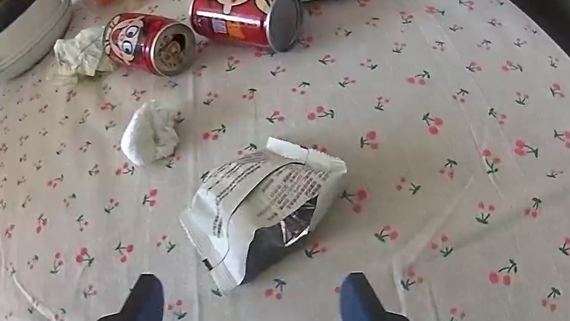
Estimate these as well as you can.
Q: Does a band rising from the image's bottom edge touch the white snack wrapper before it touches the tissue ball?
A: yes
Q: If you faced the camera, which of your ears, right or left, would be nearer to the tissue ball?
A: right
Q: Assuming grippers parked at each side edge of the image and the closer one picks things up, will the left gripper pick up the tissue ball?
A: yes
